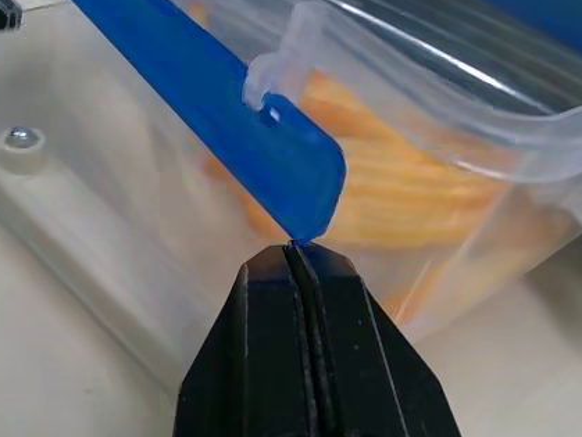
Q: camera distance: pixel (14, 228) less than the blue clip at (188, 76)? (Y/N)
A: N
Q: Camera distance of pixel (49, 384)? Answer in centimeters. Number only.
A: 15.4
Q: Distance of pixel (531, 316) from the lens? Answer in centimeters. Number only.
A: 20.1
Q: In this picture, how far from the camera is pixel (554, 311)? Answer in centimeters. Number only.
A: 20.4
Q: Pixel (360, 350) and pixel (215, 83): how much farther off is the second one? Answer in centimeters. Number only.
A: 4.5
